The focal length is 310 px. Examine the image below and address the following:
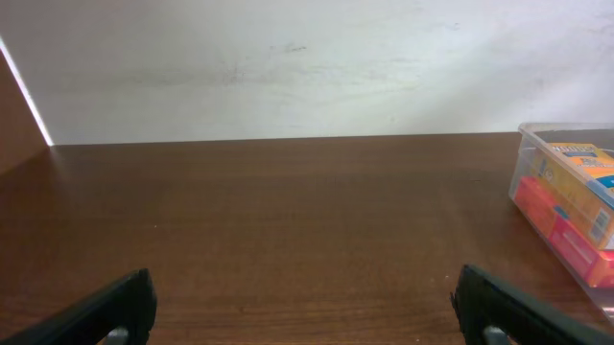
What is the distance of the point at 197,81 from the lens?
59.5cm

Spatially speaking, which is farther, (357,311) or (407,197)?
(407,197)

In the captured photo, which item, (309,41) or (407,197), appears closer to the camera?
(407,197)

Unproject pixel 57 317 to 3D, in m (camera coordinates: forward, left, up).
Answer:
(0.065, 0.053, -0.030)

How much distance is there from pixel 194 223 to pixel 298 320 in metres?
0.201

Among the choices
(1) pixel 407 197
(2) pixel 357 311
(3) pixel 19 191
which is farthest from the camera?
(3) pixel 19 191

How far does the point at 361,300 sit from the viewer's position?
0.958 feet

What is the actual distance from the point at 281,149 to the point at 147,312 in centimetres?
50.9

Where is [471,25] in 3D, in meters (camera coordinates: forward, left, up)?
(0.532, -0.282, 0.255)

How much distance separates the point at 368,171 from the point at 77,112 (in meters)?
0.598

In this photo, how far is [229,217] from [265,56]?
31.4 centimetres

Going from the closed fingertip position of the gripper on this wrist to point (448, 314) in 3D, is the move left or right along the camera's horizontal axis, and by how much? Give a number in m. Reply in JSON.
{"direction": "right", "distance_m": 0.126}

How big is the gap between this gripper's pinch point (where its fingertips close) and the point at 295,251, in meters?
0.264

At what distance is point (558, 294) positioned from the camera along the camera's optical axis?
0.287m

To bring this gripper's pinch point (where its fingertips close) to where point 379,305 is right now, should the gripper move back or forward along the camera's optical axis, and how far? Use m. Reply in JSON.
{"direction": "forward", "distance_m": 0.191}

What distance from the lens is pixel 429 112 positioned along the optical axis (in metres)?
0.611

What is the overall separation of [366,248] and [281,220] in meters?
0.115

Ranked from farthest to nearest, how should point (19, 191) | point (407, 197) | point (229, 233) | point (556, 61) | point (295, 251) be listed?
1. point (556, 61)
2. point (19, 191)
3. point (407, 197)
4. point (229, 233)
5. point (295, 251)

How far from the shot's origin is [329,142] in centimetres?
61.5

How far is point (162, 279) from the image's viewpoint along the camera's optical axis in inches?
12.71

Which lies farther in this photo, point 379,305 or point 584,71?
point 584,71

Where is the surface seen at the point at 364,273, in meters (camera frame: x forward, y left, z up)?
(0.320, -0.058, -0.103)

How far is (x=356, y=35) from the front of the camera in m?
0.546

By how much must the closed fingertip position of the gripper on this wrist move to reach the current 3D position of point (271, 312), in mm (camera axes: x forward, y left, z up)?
(188, 33, -94)

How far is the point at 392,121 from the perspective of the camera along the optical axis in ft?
2.042

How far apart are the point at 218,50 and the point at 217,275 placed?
16.33 inches

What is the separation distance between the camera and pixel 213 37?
0.555 m
